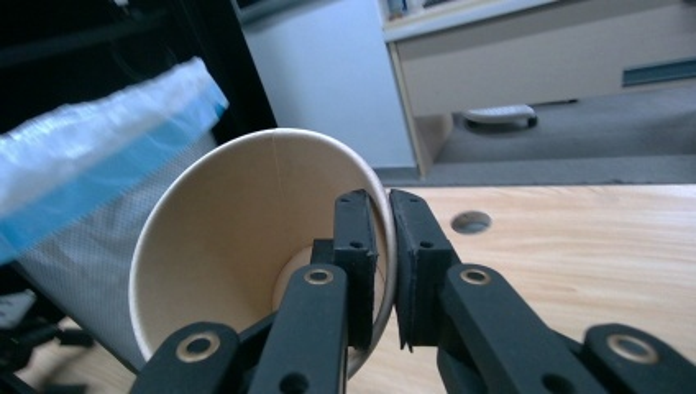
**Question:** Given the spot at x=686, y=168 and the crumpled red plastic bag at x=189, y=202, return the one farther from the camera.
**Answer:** Can't see any crumpled red plastic bag.

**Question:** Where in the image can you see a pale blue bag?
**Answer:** x=91, y=164

